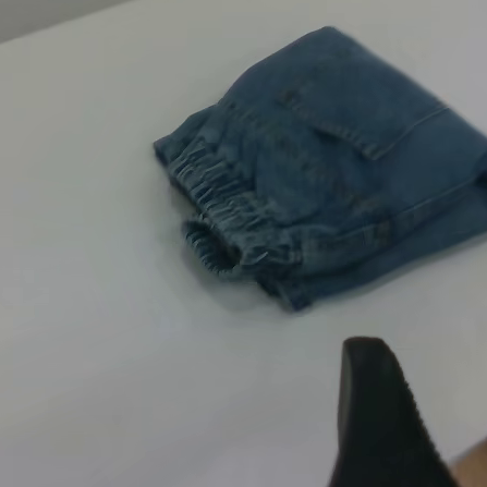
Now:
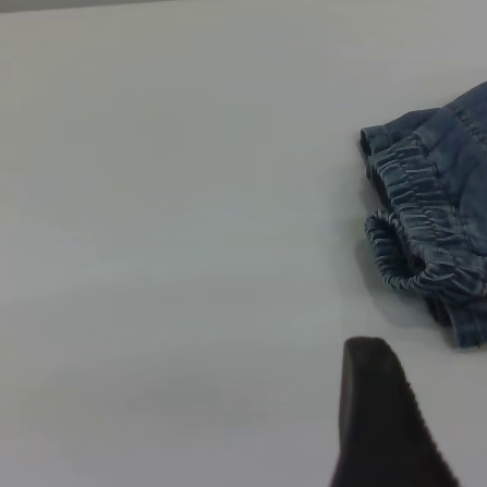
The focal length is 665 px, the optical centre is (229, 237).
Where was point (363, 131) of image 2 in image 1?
[155, 144]
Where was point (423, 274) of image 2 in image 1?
[242, 260]
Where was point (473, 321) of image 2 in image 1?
[298, 286]
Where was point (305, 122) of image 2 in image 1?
[99, 150]
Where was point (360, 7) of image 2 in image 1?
[116, 27]
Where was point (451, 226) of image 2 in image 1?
[254, 209]
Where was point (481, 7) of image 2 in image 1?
[225, 0]
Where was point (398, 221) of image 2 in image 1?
[208, 219]
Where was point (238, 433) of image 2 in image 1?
[124, 466]
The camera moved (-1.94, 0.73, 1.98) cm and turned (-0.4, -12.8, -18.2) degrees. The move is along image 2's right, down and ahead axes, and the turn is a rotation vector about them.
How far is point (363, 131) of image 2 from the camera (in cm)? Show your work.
In image 1: (155, 144)
Lens distortion: small
Corrected for the turn = (155, 144) rotated by (0.4, 12.8, 18.2) degrees = (336, 144)
Parallax in x = 336 - 363 = -27 px
Pixels from centre = 336 - 229 = 107 px
Depth = (focal length * move right - pixels from centre * move ahead) / parallax = (665 * (-1.94) - 107 * 1.98) / (-27) = (-1290.1 - 211.86) / (-27) = -1501.96 / (-27) = 55.6 cm
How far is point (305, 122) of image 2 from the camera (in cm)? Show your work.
In image 1: (99, 150)
Lens distortion: small
Corrected for the turn = (99, 150) rotated by (0.4, 12.8, 18.2) degrees = (281, 134)
Parallax in x = 281 - 305 = -24 px
Pixels from centre = 281 - 229 = 52 px
Depth = (focal length * move right - pixels from centre * move ahead) / parallax = (665 * (-1.94) - 52 * 1.98) / (-24) = (-1290.1 - 102.96) / (-24) = -1393.06 / (-24) = 58.0 cm
